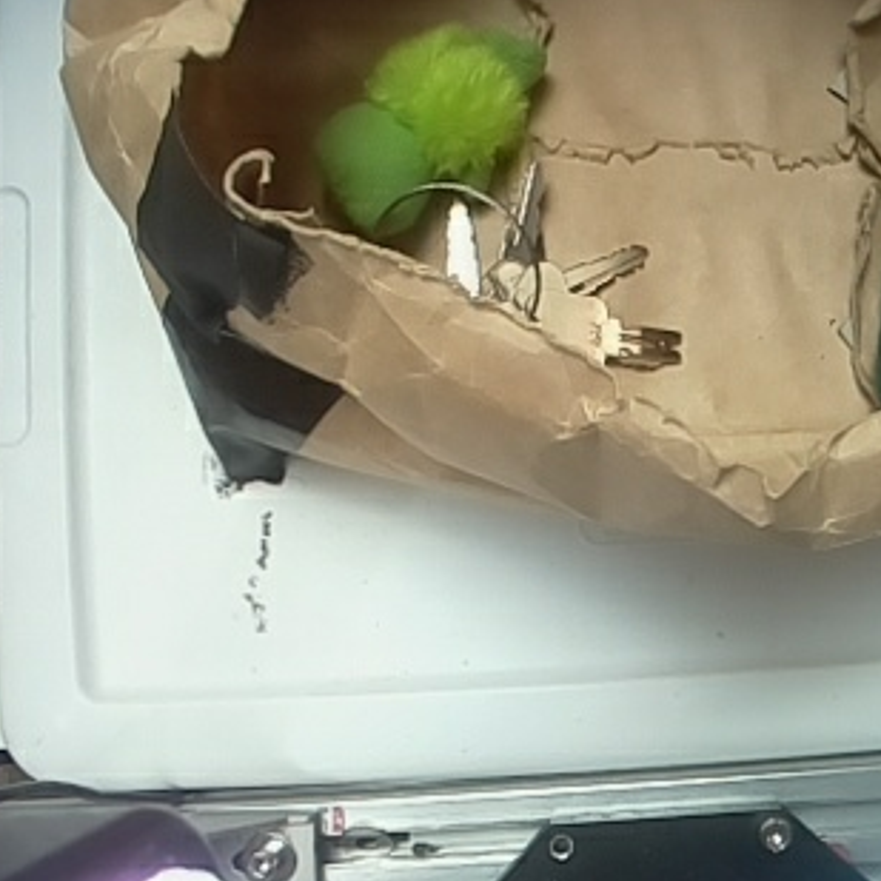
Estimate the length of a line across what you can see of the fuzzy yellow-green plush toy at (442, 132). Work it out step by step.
Real span ≈ 4.3 cm
Endpoints: (374, 72), (492, 175)
Span in pixels = √((492 - 374)² + (175 - 72)²) = 157 px
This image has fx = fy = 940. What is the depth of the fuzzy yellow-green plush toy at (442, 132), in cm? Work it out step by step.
Distance from the camera = focal length · real span / span in pixels = 940 · 4.3 / 157 = 25.7 cm
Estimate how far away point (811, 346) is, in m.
0.288
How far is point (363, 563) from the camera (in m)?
0.284
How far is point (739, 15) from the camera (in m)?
0.292
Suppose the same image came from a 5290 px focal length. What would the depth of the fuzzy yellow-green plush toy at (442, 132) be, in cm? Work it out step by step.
Distance from the camera = focal length · real span / span in pixels = 5290 · 4.3 / 157 = 144.9 cm
